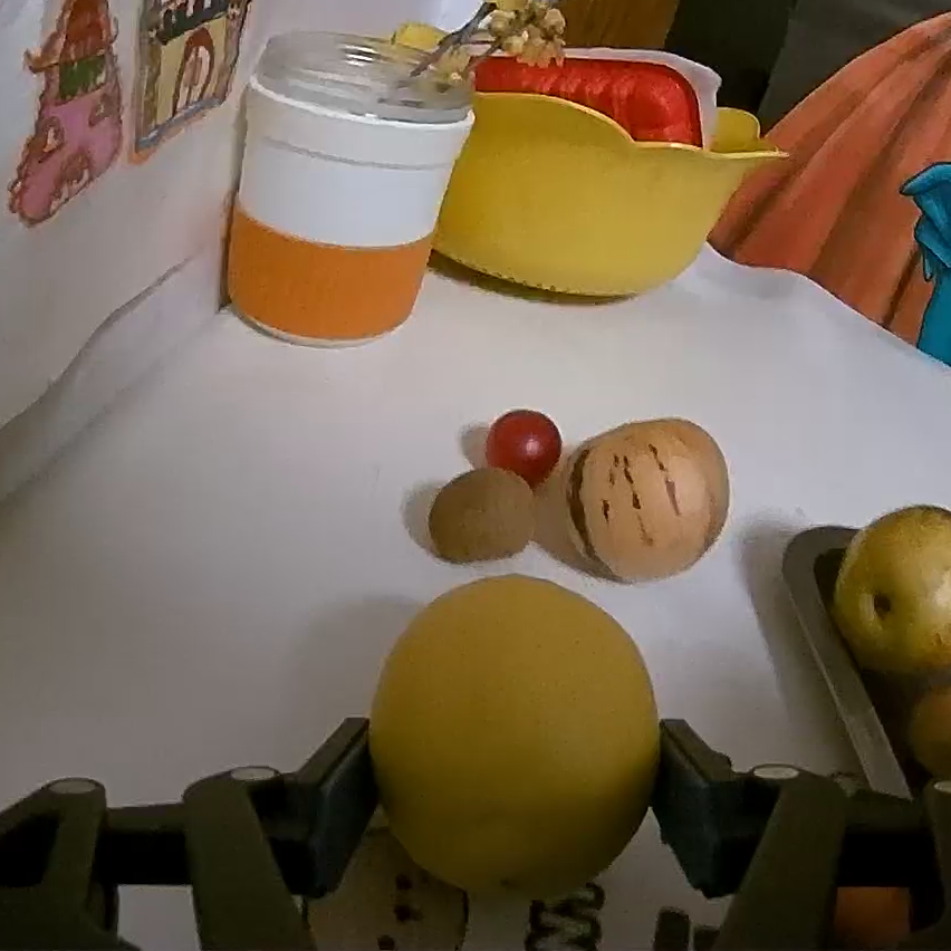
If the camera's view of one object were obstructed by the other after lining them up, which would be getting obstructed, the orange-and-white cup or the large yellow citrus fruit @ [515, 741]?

the orange-and-white cup

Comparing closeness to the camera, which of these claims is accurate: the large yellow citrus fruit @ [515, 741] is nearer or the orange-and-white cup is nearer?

the large yellow citrus fruit is nearer

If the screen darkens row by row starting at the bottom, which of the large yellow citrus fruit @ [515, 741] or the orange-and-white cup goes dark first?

the large yellow citrus fruit

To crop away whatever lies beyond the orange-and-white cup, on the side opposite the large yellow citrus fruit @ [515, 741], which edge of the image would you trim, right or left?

left

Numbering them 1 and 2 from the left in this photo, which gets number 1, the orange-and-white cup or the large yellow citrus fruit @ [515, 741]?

the orange-and-white cup

